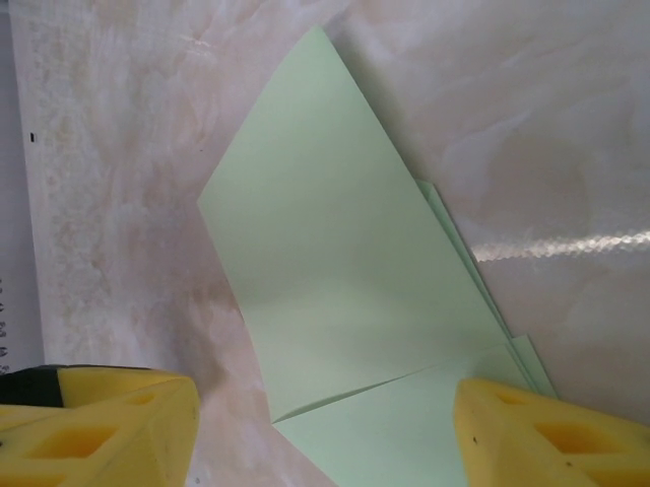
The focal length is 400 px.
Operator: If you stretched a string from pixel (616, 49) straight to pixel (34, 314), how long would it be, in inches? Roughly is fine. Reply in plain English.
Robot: The distance of pixel (616, 49) from pixel (34, 314) is about 24 in.
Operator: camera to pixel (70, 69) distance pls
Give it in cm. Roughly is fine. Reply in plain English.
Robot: Relative to the camera, pixel (70, 69) sits at a depth of 33 cm.
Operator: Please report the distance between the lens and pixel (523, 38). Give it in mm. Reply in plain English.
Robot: The distance between the lens and pixel (523, 38) is 84 mm.
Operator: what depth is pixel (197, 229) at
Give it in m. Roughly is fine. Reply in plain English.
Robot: The depth of pixel (197, 229) is 0.19 m.
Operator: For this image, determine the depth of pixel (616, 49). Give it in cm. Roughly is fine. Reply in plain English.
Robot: In this image, the depth of pixel (616, 49) is roughly 7 cm.
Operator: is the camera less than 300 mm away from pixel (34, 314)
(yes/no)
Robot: No.
